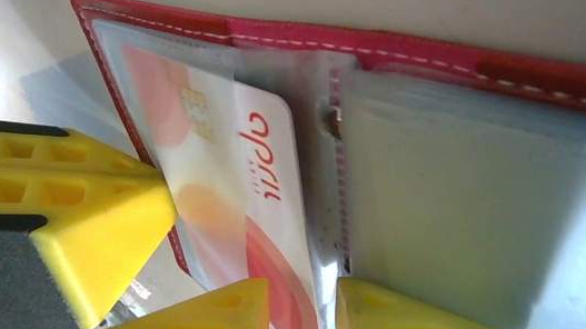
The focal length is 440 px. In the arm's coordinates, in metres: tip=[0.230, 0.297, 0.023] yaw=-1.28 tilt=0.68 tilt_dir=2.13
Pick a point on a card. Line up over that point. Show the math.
Card: pixel (245, 178)
Spot straight below the gripper: (311, 290)
Offset right in the picture ≈ -0.017 m
Offset up in the picture ≈ 0.022 m
Picture right, in the arm's axes = (cos(yaw), sin(yaw)) = (cos(-1.28), sin(-1.28)) = (0.287, -0.958)
Picture up, in the arm's axes = (-sin(yaw), cos(yaw)) = (0.958, 0.287)
Move = offset right * picture right + offset up * picture up = -0.017 * (0.287, -0.958) + 0.022 * (0.958, 0.287) = (0.016, 0.023) m
Goal = tip + move = (0.230, 0.297) + (0.016, 0.023) = (0.246, 0.320) m
Distance to move = sqrt(0.016^2 + 0.023^2) = 0.028 m
Lined up before moving (within 0.02 m)? 0.028 >= 0.02, so no
